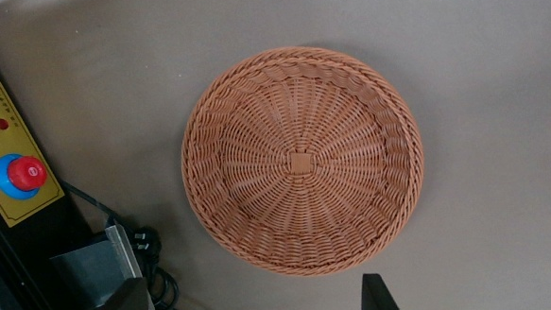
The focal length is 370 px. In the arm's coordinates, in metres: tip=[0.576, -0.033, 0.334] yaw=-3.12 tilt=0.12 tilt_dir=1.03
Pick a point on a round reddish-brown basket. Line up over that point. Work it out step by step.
Round reddish-brown basket: at (303, 161)
Going straight down, the gripper lands at: (309, 133)
Gap right in the image ~ -0.008 m
Gap up in the image ~ -0.038 m
Image right, in the arm's axes = (cos(yaw), sin(yaw)) = (cos(-3.12), sin(-3.12)) = (-1.000, -0.022)
Image up, in the arm's axes = (-sin(yaw), cos(yaw)) = (0.022, -1.000)
Move = gap right * image right + gap up * image up = -0.008 * (-1.000, -0.022) + (-0.038) * (0.022, -1.000) = (0.007, 0.038) m
Goal = tip + move = (0.576, -0.033) + (0.007, 0.038) = (0.583, 0.005) m
Distance to move = sqrt(0.007**2 + 0.038**2) = 0.039 m
Lined up before moving (within 0.02 m)? 0.039 >= 0.02, so no
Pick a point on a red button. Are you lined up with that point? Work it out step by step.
Red button: at (25, 171)
Going straight down, the gripper lands at: (309, 133)
Gap right in the image ~ -0.343 m
Gap up in the image ~ -0.035 m
Image right, in the arm's axes = (cos(yaw), sin(yaw)) = (cos(-3.12), sin(-3.12)) = (-1.000, -0.022)
Image up, in the arm's axes = (-sin(yaw), cos(yaw)) = (0.022, -1.000)
Move = gap right * image right + gap up * image up = -0.343 * (-1.000, -0.022) + (-0.035) * (0.022, -1.000) = (0.342, 0.043) m
Goal = tip + move = (0.576, -0.033) + (0.342, 0.043) = (0.918, 0.010) m
Distance to move = sqrt(0.342**2 + 0.043**2) = 0.345 m
Lined up (within 0.02 m)? 0.345 >= 0.02, so no
